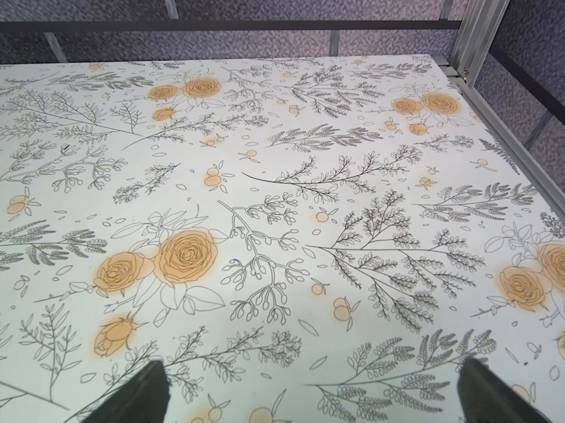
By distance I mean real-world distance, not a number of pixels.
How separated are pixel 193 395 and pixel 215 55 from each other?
39.8 centimetres

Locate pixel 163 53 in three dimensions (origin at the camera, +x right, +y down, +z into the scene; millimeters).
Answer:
(-161, -204, 423)

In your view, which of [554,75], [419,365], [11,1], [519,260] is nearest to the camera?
[419,365]

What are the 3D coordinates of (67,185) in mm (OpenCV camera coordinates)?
(-168, -19, 252)

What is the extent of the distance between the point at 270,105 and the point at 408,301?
0.733 feet

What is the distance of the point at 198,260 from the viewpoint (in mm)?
205

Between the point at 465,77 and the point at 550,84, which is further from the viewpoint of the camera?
the point at 465,77

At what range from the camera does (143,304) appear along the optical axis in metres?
0.19

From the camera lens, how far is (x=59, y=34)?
0.40 meters

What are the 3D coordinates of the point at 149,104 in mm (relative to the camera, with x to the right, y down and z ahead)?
(-136, -105, 322)

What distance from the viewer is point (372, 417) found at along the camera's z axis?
0.475 ft

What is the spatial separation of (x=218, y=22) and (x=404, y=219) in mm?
349

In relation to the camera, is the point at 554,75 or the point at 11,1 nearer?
the point at 554,75

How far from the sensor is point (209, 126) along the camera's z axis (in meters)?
0.29

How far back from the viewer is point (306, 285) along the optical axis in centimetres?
19.0

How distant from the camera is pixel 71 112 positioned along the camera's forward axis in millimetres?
317

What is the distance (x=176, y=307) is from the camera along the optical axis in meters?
0.18

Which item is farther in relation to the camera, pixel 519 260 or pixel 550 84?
pixel 550 84

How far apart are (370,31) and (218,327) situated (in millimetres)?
411

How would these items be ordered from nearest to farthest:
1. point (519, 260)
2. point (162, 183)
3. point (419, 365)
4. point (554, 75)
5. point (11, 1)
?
point (419, 365), point (519, 260), point (162, 183), point (554, 75), point (11, 1)

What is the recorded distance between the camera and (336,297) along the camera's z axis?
0.18 m

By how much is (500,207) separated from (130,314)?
0.27 metres

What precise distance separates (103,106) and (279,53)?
0.23 m
